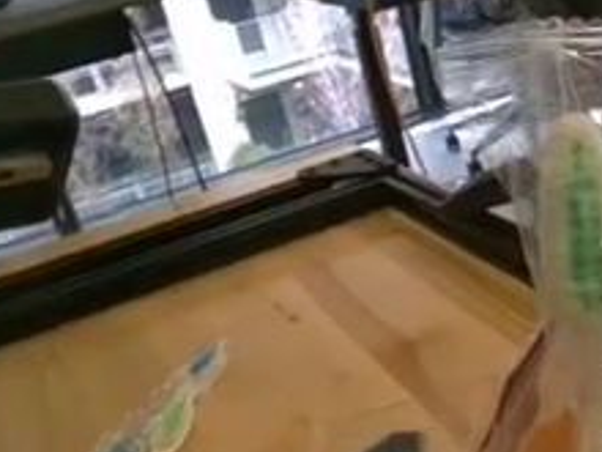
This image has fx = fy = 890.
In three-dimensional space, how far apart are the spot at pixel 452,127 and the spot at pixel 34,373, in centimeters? 287
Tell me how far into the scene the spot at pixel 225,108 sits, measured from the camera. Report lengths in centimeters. 355
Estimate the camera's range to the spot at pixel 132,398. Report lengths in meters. 0.47
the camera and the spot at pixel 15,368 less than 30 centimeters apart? no
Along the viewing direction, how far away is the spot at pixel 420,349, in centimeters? 43
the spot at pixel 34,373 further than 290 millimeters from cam yes
